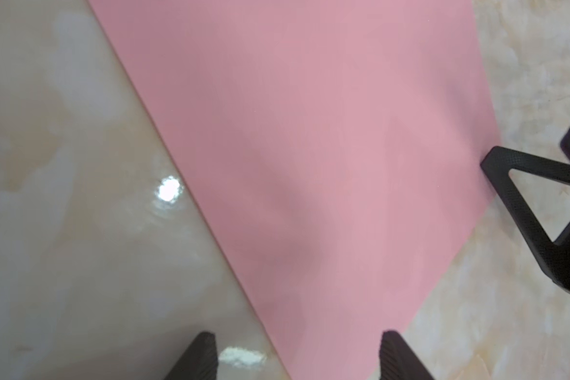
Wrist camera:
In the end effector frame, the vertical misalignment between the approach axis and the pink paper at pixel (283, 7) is 0.08 metres up.
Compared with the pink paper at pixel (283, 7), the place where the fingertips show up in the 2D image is lower.
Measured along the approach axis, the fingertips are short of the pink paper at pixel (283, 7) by 0.06 metres.
